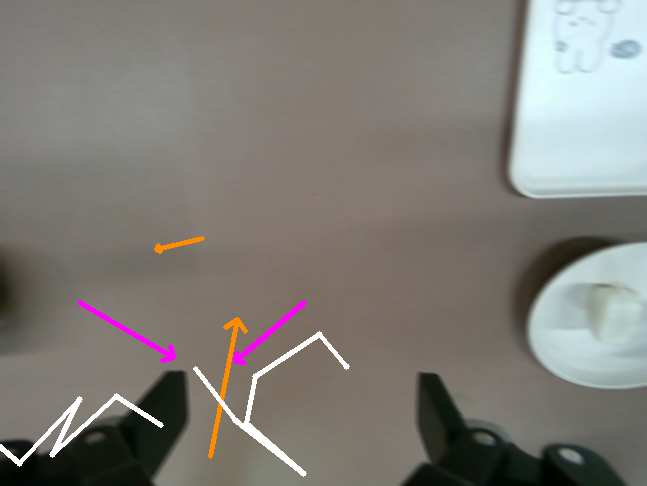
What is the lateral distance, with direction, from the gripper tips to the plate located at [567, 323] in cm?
right 29.7 cm
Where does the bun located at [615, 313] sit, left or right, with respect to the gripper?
right
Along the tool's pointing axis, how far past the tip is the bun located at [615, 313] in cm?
25.6 cm
